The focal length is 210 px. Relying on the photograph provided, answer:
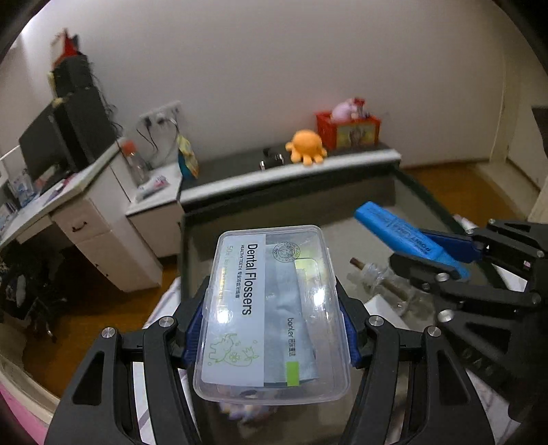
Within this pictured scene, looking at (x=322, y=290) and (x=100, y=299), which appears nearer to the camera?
(x=322, y=290)

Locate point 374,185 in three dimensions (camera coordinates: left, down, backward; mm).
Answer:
(-139, -53, -250)

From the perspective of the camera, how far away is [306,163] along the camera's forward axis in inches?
36.96

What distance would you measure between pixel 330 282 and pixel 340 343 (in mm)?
28

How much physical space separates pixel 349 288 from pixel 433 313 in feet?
0.313

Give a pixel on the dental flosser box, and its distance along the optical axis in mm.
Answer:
[272,315], 78 mm

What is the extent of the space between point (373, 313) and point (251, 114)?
44.76 inches

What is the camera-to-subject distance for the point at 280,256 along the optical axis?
0.313ft

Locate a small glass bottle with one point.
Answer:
[384, 277]

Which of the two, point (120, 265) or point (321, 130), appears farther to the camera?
point (321, 130)

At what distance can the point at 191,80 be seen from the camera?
833mm

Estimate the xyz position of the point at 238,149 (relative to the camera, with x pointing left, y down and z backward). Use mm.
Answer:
(178, -441, -1159)

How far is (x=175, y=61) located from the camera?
0.738m

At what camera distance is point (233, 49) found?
0.766m

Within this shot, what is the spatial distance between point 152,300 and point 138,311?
0.375 feet

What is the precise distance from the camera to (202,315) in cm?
7.9

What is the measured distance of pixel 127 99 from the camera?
793 millimetres

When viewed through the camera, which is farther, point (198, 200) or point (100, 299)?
point (100, 299)

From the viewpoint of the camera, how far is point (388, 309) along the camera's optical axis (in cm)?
13.0
